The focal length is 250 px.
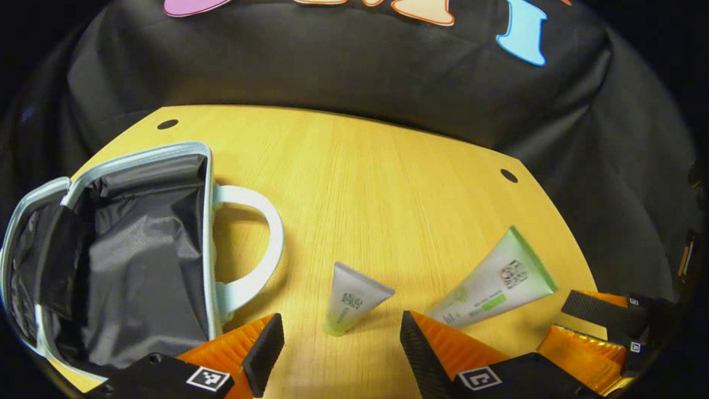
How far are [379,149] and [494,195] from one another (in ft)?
0.832

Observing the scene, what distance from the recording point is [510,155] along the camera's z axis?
0.598 meters

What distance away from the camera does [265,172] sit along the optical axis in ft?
1.160

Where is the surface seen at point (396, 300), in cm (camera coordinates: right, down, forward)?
(4.6, 11.7, 22.9)

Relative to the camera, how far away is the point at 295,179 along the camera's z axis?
35.2 cm

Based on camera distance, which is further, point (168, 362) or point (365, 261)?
point (365, 261)

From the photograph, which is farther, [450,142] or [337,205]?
[450,142]

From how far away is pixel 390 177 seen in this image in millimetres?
401

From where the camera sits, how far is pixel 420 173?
16.93 inches

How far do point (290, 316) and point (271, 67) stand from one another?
0.556 m

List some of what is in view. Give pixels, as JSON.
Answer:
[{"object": "small tube", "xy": [352, 298]}, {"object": "open suitcase", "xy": [114, 247]}, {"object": "big tube", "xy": [494, 288]}]

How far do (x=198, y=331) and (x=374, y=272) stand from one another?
0.192 m

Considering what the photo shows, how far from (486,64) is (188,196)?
628mm

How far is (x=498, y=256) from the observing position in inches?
5.56

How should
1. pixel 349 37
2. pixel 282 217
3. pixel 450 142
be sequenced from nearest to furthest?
pixel 282 217, pixel 349 37, pixel 450 142

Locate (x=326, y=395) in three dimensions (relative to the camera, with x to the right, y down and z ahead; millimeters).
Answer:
(-21, 187, 140)

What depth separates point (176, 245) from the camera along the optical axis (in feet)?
0.680

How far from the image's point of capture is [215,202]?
0.224m
